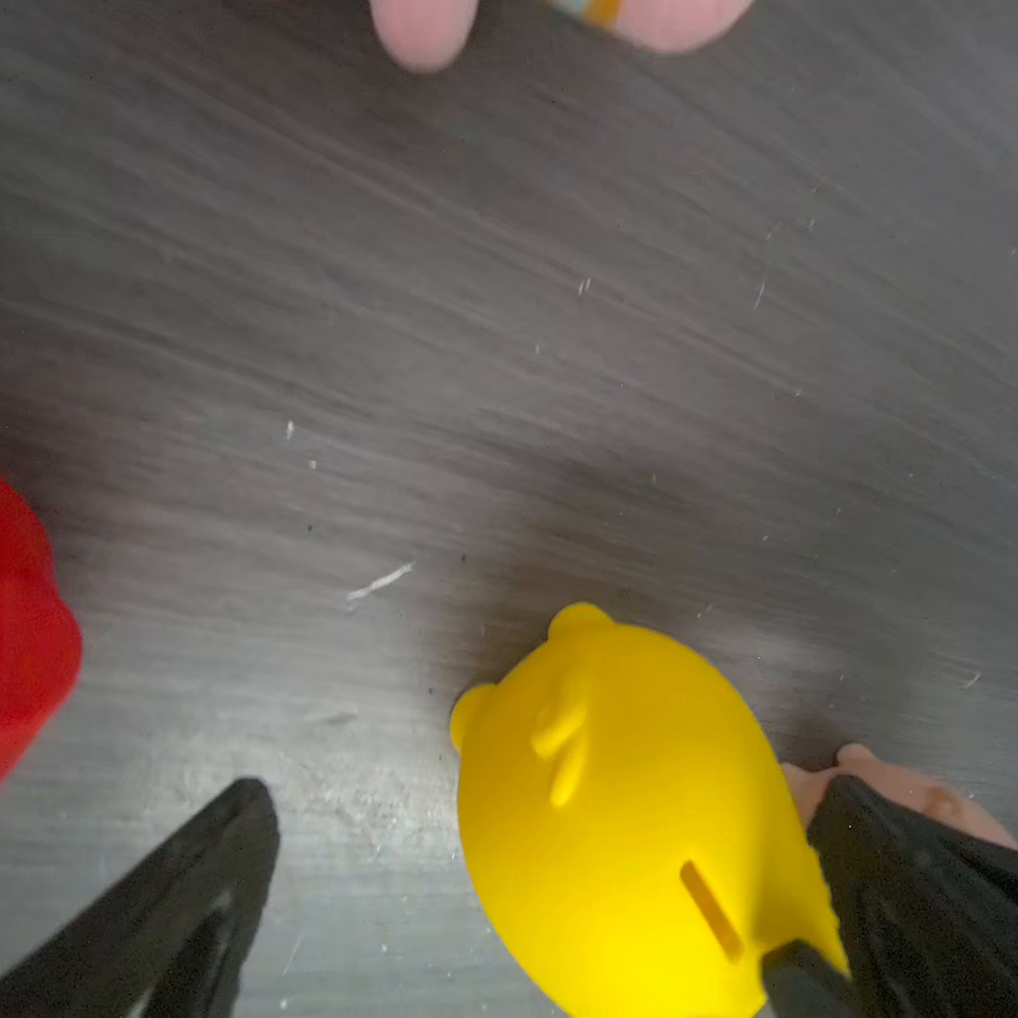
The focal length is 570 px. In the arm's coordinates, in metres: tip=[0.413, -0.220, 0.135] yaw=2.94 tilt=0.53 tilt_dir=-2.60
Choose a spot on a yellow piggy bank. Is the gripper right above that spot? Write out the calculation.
Yellow piggy bank: pixel (641, 860)
Spot straight below the gripper: (406, 604)
Error right in the image ≈ 0.037 m
Error up in the image ≈ -0.038 m
Image right, in the arm's axes = (cos(yaw), sin(yaw)) = (cos(2.94), sin(2.94)) = (-0.980, 0.200)
Image up, in the arm's axes = (-sin(yaw), cos(yaw)) = (-0.200, -0.980)
Move = error right · image right + error up · image up = 0.037 · (-0.980, 0.200) + (-0.038) · (-0.200, -0.980) = (-0.029, 0.045) m
Goal = tip + move = (0.413, -0.220) + (-0.029, 0.045) = (0.384, -0.175) m
Length of the move = √((-0.029)² + 0.045²) = 0.054 m
Lined up (within 0.02 m)? 0.054 ≥ 0.02, so no
